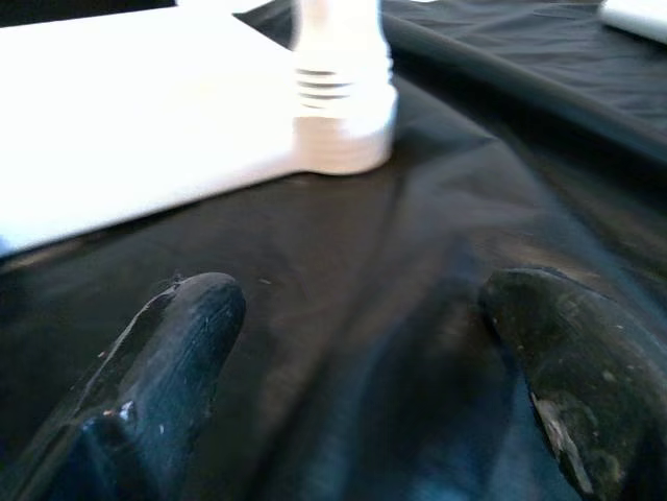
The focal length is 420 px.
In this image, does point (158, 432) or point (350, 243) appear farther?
point (350, 243)

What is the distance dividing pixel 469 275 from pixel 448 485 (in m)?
0.055

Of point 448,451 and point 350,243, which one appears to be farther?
point 350,243

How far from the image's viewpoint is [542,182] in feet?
0.549

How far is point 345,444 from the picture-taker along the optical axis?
0.090 metres

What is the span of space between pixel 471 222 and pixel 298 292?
0.212 feet

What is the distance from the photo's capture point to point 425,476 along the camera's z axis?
8.6 cm

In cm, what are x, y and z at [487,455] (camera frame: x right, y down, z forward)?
(3.3, 4.5, 8.8)

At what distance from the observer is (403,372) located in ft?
0.336

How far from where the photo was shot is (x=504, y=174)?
17.1 cm

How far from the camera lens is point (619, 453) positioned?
0.060 metres

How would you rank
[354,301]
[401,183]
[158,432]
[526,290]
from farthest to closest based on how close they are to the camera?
[401,183] > [354,301] > [526,290] > [158,432]

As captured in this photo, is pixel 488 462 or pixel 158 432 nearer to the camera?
pixel 158 432

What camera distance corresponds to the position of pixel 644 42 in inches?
12.66

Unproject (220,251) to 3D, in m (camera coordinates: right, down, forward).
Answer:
(-0.040, 0.002, 0.147)

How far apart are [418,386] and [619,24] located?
1.333 feet

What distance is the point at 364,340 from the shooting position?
10.8 centimetres

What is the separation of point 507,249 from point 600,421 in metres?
0.068

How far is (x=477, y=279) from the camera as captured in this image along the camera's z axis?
117 mm

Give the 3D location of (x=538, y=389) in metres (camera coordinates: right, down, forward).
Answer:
(0.039, 0.028, 0.079)

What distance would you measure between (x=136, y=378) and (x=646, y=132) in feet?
0.659

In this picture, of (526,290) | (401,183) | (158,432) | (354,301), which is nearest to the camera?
(158,432)

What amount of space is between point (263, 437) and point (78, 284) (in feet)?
0.303
